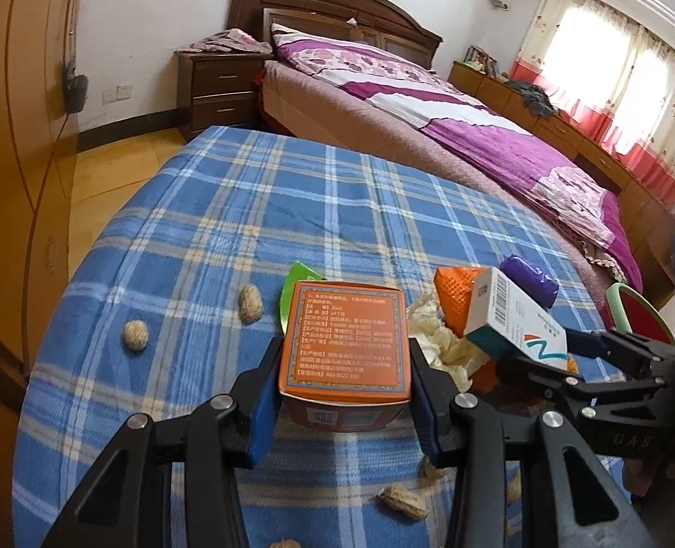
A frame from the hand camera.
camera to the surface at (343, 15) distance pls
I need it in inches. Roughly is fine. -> 60 in
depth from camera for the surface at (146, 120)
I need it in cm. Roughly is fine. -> 133 cm
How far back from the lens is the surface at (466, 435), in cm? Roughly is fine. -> 7 cm
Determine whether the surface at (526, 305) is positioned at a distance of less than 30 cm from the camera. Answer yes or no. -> Yes
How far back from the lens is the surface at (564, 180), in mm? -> 963 mm
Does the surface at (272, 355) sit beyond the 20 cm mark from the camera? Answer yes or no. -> No
